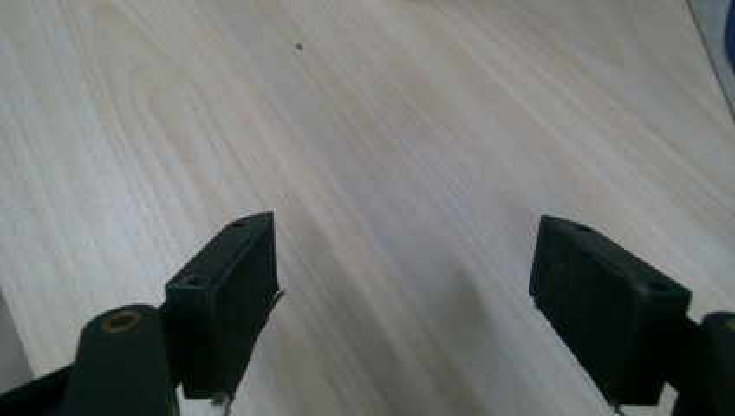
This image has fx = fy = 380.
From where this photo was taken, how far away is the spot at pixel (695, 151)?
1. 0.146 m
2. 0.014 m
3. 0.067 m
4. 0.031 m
1
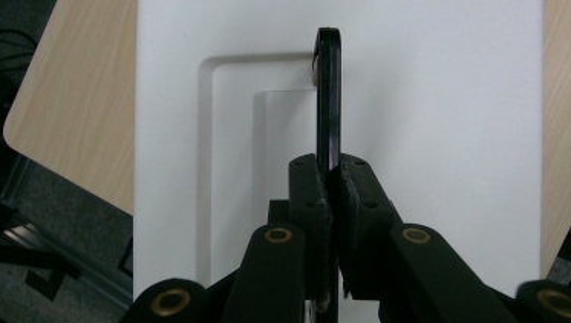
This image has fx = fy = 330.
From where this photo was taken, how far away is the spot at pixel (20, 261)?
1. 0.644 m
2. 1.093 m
2
